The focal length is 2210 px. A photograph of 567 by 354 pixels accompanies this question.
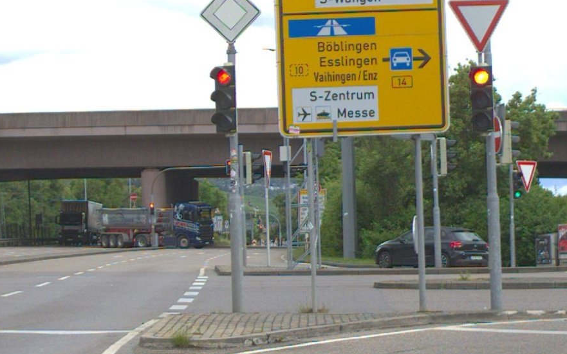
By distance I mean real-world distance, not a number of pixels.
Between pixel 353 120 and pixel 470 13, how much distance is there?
2.19m

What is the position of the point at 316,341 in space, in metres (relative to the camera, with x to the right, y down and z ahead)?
(0.36, 1.77, 23.91)

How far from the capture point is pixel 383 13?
96.6 feet

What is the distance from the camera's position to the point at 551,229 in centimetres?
7217

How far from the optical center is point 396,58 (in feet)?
96.3

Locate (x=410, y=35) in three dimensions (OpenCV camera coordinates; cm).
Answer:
(169, -187, 2940)

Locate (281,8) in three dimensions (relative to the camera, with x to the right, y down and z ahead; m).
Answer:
(-0.03, -2.23, 29.41)

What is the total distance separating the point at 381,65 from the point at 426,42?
667 millimetres

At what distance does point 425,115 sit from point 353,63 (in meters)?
1.18

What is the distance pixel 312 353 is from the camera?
73.5 ft

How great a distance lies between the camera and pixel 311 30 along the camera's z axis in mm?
29374

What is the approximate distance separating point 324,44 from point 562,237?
43.5 m

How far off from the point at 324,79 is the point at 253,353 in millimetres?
7815

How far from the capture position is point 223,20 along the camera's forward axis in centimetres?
2958

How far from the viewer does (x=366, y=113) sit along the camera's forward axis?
1157 inches

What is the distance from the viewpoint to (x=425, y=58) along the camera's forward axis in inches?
1155

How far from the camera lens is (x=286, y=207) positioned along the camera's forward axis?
62085 millimetres
